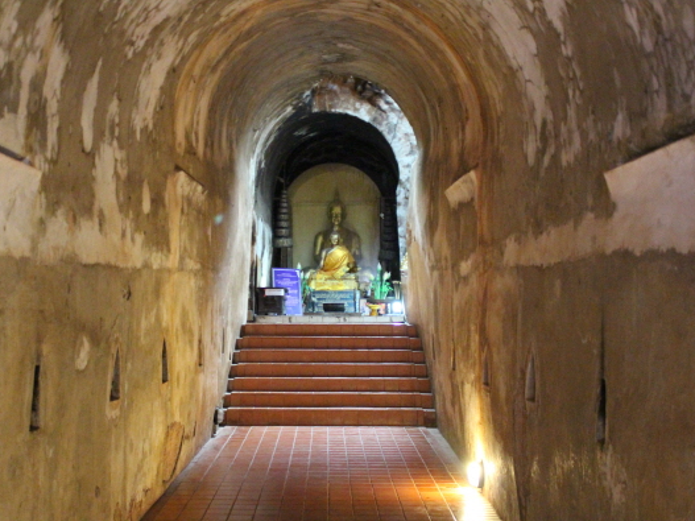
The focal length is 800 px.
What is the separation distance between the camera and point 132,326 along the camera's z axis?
16.0 ft

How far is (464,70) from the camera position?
6.00 metres

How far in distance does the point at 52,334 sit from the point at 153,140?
2.18 m

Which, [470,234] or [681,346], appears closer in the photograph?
[681,346]

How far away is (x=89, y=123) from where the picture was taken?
13.3 feet

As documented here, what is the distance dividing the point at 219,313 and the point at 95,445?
4.20m

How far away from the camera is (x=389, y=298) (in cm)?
1602

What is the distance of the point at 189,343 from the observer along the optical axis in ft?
21.8

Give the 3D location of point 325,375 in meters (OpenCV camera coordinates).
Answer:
(-0.26, 1.34, 9.31)

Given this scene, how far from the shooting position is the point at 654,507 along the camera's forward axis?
2.79 m

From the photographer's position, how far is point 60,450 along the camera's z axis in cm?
365

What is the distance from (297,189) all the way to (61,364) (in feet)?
50.9

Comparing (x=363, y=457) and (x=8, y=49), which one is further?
(x=363, y=457)

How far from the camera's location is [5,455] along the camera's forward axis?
307 centimetres

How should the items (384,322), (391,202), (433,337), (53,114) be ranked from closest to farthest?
1. (53,114)
2. (433,337)
3. (384,322)
4. (391,202)

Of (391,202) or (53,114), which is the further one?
(391,202)

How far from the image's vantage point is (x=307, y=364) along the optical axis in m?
9.44

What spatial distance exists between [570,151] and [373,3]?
3320 millimetres

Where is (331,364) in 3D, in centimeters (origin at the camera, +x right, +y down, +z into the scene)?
(-19, 123, 941)

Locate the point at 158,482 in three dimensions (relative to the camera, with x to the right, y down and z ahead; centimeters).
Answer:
(-133, 156, 557)

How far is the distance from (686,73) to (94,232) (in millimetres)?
2888

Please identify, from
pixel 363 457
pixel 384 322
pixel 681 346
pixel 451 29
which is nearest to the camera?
pixel 681 346

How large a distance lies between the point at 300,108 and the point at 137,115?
22.5 ft
